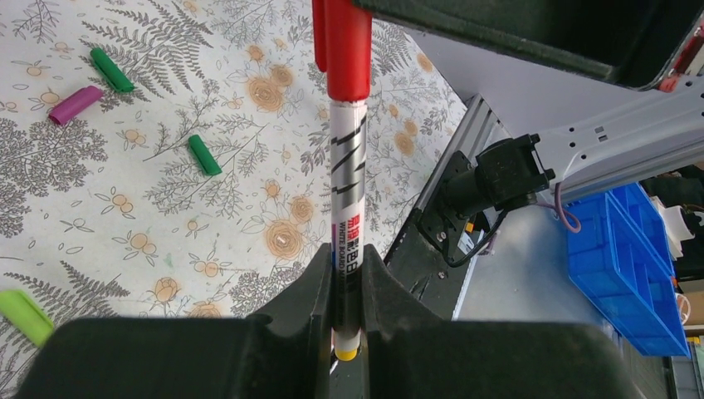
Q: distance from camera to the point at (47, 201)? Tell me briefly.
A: Around 10.1 inches.
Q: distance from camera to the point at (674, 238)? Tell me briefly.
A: That's 45.2 inches.
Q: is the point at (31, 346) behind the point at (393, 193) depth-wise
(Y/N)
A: N.
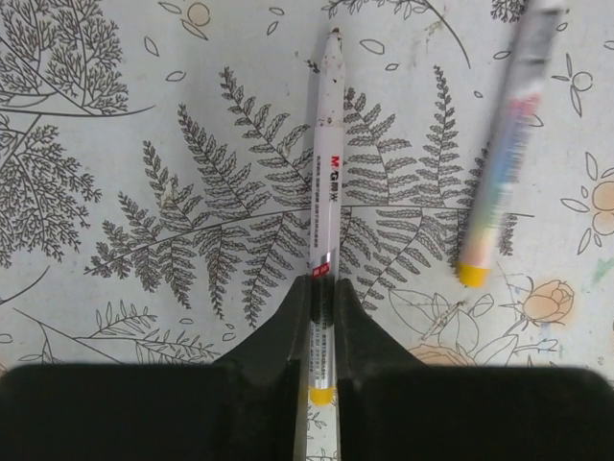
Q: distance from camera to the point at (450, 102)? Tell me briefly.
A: Around 5.5 inches.
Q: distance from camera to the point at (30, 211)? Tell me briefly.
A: That's 6.1 inches.
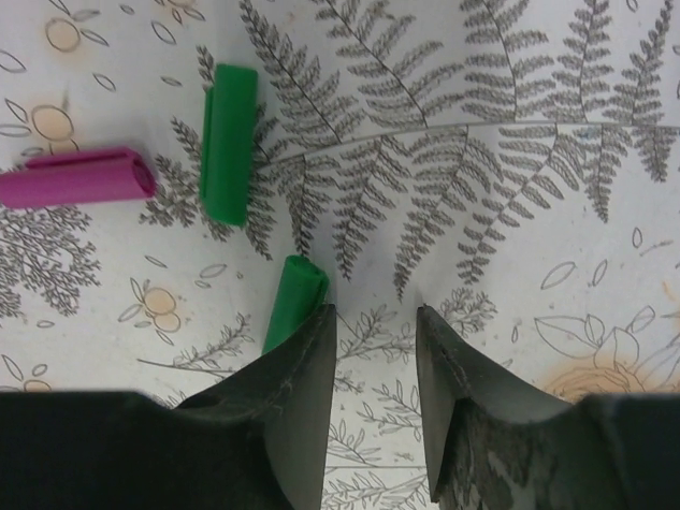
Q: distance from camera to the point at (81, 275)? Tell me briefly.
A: Around 6.1 inches.
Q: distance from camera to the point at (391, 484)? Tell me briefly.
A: That's 7.1 inches.
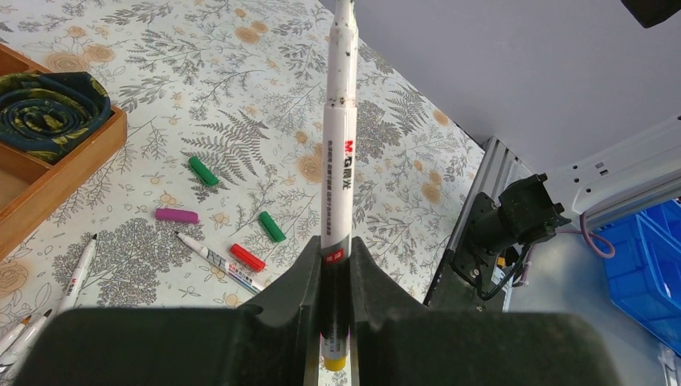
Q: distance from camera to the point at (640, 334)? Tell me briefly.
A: Around 27.0 inches.
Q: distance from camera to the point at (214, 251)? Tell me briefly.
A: That's 14.7 inches.
